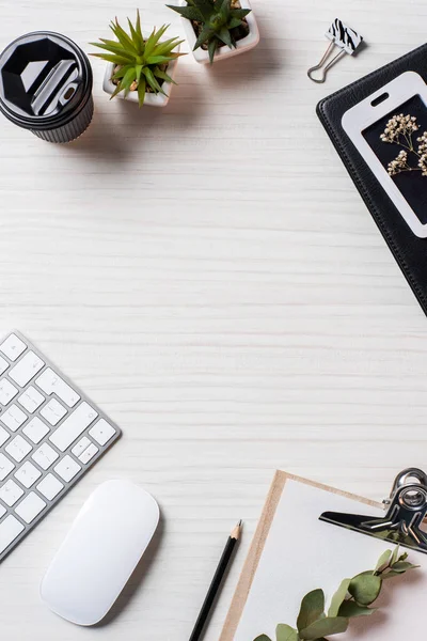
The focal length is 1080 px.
How far back from the lens is the potted succulent plant located at column 139, row 63?
A) 77 centimetres
B) 43 centimetres
A)
Can you tell how far the black binder clip located at column 339, row 42 is from the camera?
A) 51 centimetres
B) 80 centimetres
C) 126 centimetres
B)
Does the white computer mouse sit beyond the 140 centimetres mark from the camera?
A) No
B) Yes
A)
